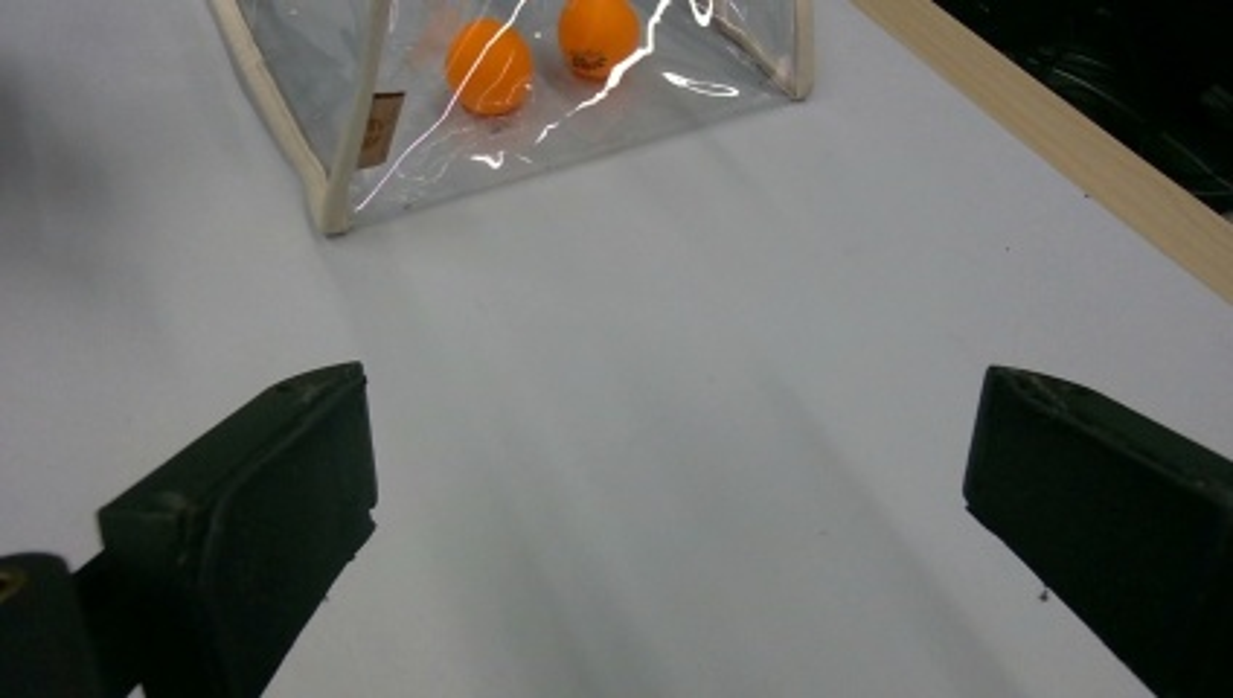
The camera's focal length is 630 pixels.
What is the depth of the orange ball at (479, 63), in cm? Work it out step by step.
Physical span ≈ 3.8 cm
Edge pixels: (452, 50), (530, 89)
Span in the image = √((530 - 452)² + (89 - 50)²) = 87 px
Depth = focal length · physical span / span in the image = 630 · 3.8 / 87 = 27.5 cm
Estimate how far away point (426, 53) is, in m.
0.319
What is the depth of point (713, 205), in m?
0.285
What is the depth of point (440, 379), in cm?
22.3
